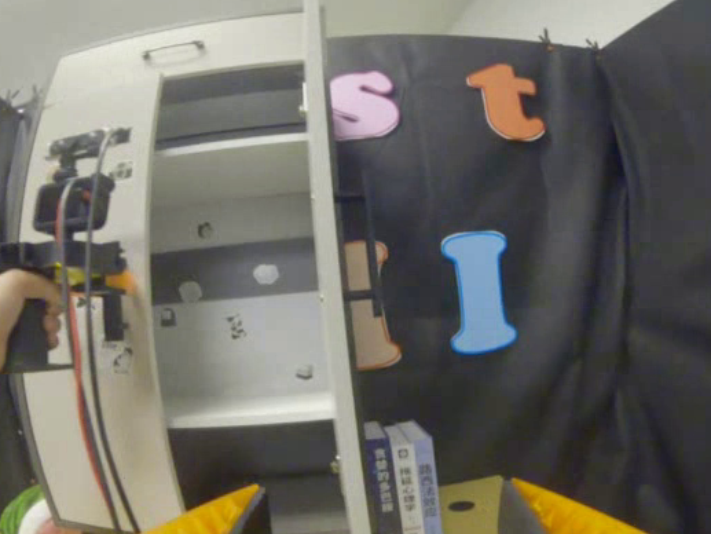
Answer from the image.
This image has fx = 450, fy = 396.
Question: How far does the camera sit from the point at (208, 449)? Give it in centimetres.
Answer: 83.2 centimeters.

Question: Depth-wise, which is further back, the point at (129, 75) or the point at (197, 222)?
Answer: The point at (197, 222).

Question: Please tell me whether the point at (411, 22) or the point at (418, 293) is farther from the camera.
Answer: The point at (411, 22).

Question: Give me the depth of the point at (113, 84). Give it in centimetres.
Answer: 64.4 centimeters.

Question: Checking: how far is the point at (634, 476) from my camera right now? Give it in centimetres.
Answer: 84.9 centimeters.

